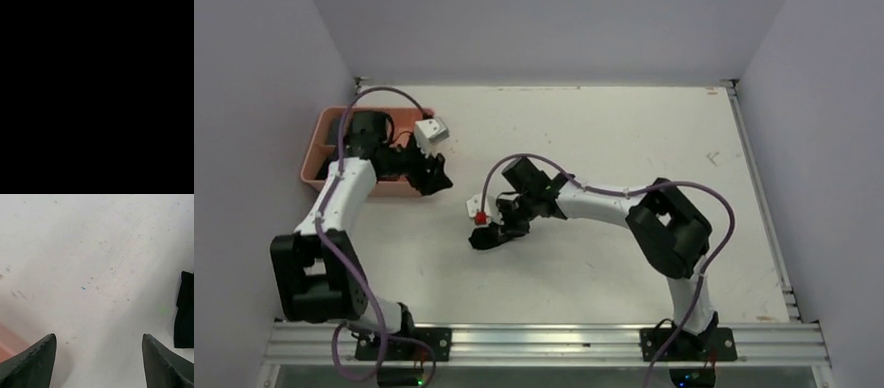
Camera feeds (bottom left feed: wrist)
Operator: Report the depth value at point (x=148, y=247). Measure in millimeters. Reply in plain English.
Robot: Point (x=148, y=247) has a depth from the camera of 307 mm.
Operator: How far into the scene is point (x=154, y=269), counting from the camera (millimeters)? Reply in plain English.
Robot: The distance from the camera to point (x=154, y=269) is 301 mm.
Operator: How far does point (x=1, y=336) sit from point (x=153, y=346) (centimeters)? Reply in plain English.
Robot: The direct distance between point (x=153, y=346) and point (x=1, y=336) works out to 18.8 cm.
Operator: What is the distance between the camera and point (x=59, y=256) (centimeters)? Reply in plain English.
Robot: Looking through the camera, point (x=59, y=256) is about 31.1 cm away.
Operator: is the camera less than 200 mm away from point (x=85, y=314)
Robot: no
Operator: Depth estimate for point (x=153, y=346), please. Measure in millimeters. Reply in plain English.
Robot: Point (x=153, y=346) appears at a camera distance of 116 mm.
